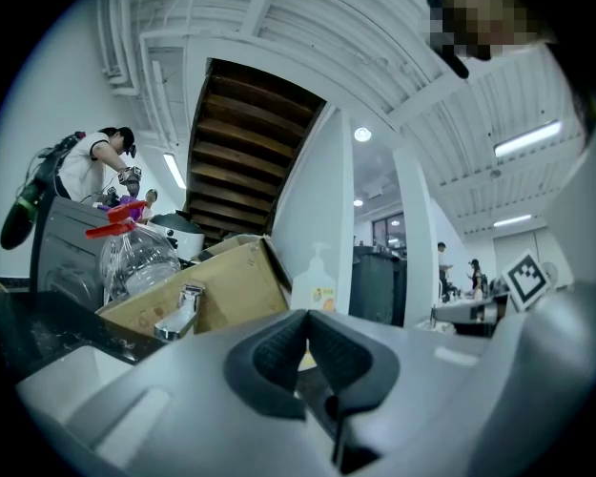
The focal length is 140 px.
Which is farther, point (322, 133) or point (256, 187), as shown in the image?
point (256, 187)

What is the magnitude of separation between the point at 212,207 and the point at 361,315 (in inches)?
92.70

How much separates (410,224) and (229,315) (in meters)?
1.584

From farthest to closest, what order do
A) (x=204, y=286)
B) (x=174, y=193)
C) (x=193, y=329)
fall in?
(x=174, y=193) > (x=204, y=286) > (x=193, y=329)

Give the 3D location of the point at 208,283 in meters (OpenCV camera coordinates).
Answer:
(-0.205, 0.103, 0.293)

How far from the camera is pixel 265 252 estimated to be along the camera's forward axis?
0.336 metres

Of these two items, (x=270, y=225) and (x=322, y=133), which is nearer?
(x=322, y=133)

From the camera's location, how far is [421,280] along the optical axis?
97.6 cm

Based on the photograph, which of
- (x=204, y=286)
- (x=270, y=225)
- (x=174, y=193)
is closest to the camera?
(x=204, y=286)

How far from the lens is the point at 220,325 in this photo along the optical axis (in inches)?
11.62

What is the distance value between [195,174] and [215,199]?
19.85 inches

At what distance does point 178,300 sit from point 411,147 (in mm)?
2327

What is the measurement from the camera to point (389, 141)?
1.375 m

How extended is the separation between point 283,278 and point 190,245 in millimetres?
1120

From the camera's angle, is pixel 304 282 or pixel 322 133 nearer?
pixel 304 282

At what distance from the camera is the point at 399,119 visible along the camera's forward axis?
3.783 feet

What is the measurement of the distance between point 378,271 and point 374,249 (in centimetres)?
17.1

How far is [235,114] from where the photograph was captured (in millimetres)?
1205

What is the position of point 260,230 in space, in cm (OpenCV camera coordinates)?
(-66.0, -14.4, 250.9)

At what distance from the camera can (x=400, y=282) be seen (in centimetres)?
126.5

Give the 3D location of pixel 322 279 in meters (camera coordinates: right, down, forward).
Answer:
(0.059, 0.097, 0.332)

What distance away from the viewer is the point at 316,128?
152.7 centimetres

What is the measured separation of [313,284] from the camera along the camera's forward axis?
307 millimetres
